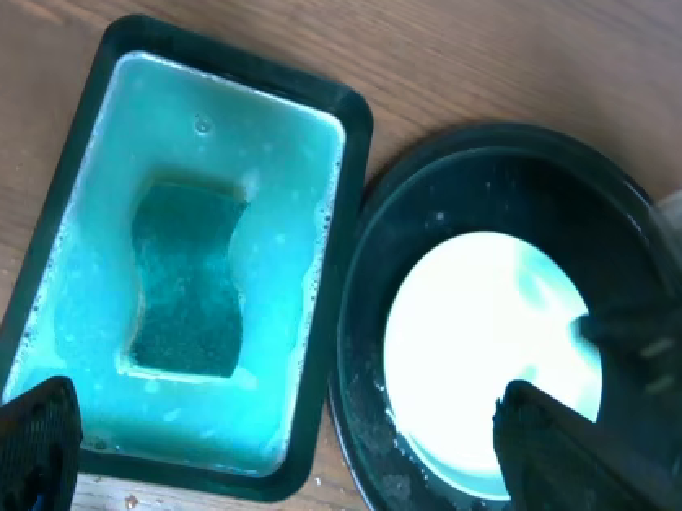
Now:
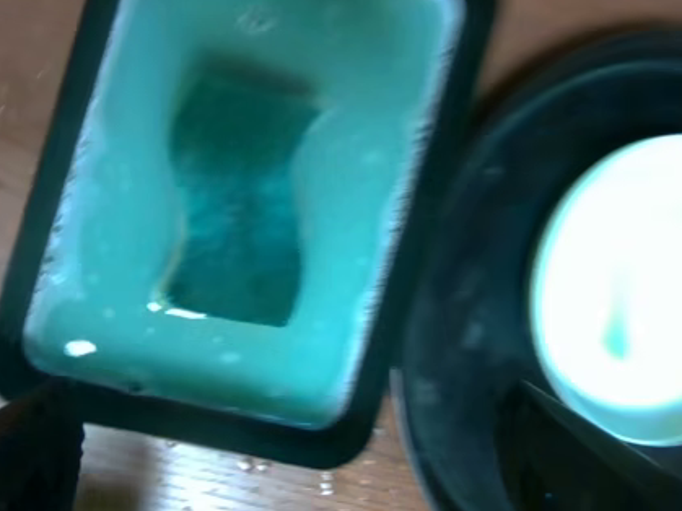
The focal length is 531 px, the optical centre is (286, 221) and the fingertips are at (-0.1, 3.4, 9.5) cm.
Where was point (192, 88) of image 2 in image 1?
[148, 191]
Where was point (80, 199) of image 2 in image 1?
[56, 282]
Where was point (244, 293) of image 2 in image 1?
[195, 348]
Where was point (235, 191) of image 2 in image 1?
[184, 266]
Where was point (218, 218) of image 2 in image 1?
[171, 288]
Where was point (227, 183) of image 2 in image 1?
[177, 260]
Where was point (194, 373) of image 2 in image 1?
[153, 431]
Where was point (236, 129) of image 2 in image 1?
[184, 219]
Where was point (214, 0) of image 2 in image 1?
[163, 126]
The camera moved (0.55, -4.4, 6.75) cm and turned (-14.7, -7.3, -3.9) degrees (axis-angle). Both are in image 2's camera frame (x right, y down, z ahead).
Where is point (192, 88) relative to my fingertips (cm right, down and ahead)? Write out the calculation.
Same point in image 1: (148, 191)
Lens distortion: small
With the camera's turn undone = (148, 191) rotated by (14.7, 7.3, 3.9) degrees = (221, 44)
Disparity in y = 44 - 88 = -44 px
Pixels from centre = 44 - 221 = -177 px
Depth = (focal length * move down - pixels from centre * move ahead) / disparity = (531 * (-4.4) - (-177) * 6.75) / (-44) = (-2336.4 - (-1194.75)) / (-44) = -1141.65 / (-44) = 25.9 cm
Right of the camera = (x - centre x) * depth / focal length = (192 - 286) * 25.9 / 531 = -4.6 cm
Down from the camera = (y - centre y) * depth / focal length = (88 - 221) * 25.9 / 531 = -6.5 cm
Offset = (right, down, depth) - fingertips = (-4.6, -6.5, 25.9) - (-0.1, 3.4, 9.5) = (-4.5, -9.9, 16.4) cm
Between the fingers? no
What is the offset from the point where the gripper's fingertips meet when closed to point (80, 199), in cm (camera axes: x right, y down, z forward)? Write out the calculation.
Same point in image 1: (56, 282)
Lens distortion: small
With the camera's turn undone = (56, 282) rotated by (14.7, 7.3, 3.9) degrees = (133, 132)
Disparity in y = 132 - 199 = -67 px
Pixels from centre = 132 - 221 = -89 px
Depth = (focal length * move down - pixels from centre * move ahead) / disparity = (531 * (-4.4) - (-89) * 6.75) / (-67) = (-2336.4 - (-600.75)) / (-67) = -1735.65 / (-67) = 25.9 cm
Right of the camera = (x - centre x) * depth / focal length = (80 - 286) * 25.9 / 531 = -10.0 cm
Down from the camera = (y - centre y) * depth / focal length = (199 - 221) * 25.9 / 531 = -1.1 cm
Offset = (right, down, depth) - fingertips = (-10.0, -1.1, 25.9) - (-0.1, 3.4, 9.5) = (-9.9, -4.5, 16.4) cm
Between the fingers? no
